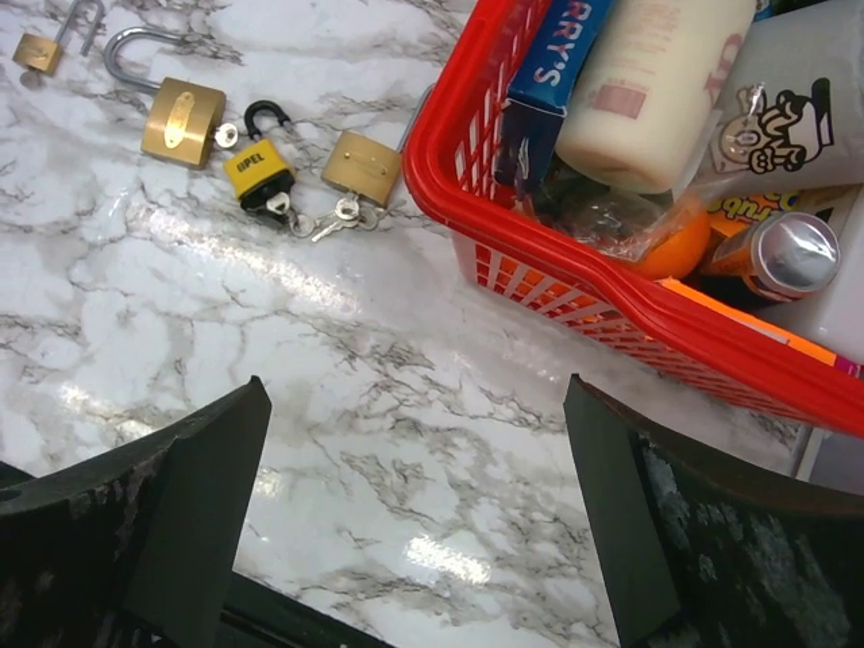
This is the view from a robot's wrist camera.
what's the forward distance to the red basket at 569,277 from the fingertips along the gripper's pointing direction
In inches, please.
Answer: 2.5
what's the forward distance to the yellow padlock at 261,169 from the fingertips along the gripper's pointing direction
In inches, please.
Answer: 11.0
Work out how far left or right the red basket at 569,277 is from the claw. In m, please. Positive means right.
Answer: +0.057
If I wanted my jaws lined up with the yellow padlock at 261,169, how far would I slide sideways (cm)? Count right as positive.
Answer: -12.8
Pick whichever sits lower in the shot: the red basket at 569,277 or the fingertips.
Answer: the fingertips
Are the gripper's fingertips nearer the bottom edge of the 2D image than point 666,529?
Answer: no
